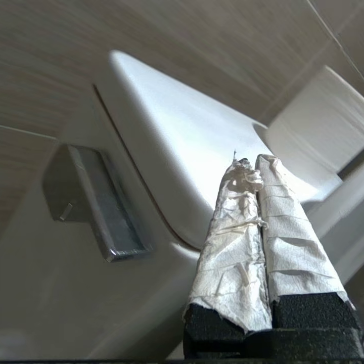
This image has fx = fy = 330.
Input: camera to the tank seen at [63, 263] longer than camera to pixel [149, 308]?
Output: yes
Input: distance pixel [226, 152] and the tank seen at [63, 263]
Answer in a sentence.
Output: Going straight from pixel [226, 152] to the tank seen at [63, 263] covers 149 millimetres.
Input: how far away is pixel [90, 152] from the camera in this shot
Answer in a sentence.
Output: From the lens, pixel [90, 152] is about 224 millimetres away.
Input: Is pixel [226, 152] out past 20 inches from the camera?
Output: no
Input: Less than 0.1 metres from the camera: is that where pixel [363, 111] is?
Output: no
